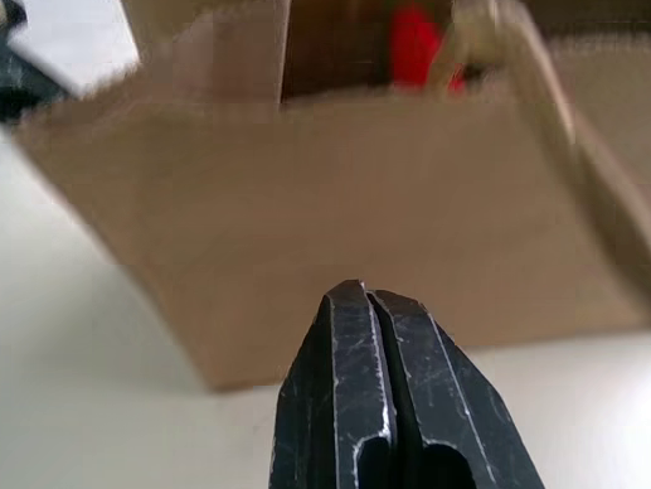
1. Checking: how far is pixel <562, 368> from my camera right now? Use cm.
18.7 centimeters.
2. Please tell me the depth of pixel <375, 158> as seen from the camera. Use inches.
4.1 inches.
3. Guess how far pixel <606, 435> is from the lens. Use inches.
6.8 inches.
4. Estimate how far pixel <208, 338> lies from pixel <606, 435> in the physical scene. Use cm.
14.3 centimeters.
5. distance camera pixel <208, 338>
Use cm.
14.0 centimeters.
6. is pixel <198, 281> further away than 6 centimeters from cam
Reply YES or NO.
YES.
